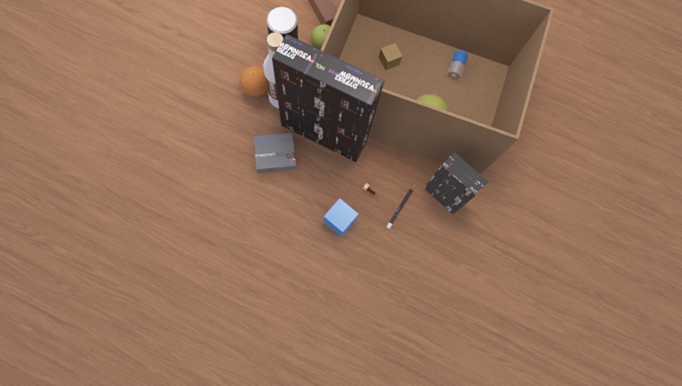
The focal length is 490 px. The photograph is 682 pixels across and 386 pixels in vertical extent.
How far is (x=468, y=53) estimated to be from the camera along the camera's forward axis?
119.9 centimetres

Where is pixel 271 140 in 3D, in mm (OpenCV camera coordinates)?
(-152, -115, 1082)

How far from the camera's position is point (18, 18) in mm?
1157

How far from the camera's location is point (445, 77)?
3.863 feet

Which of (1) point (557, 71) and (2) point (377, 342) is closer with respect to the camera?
(2) point (377, 342)

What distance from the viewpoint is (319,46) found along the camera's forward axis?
1.144 meters

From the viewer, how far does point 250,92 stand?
1.096m

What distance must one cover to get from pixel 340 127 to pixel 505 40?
45.2cm

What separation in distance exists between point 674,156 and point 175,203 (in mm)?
1144

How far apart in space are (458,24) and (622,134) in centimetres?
46.9

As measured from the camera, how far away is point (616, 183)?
113.2 cm

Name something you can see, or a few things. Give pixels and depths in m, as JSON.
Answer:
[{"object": "battery", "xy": [458, 64], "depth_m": 1.151}, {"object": "box", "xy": [274, 153], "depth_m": 1.074}, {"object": "block", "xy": [340, 217], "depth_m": 1.020}]

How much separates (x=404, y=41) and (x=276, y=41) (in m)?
0.401

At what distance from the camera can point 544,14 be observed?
1.003 metres

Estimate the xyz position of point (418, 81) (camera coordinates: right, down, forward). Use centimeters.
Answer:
(18.3, -26.3, 117.0)

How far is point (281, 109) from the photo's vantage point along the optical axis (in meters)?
1.033

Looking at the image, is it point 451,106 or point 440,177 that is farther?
point 451,106

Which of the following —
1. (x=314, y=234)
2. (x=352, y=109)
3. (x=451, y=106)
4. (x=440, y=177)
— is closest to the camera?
(x=352, y=109)
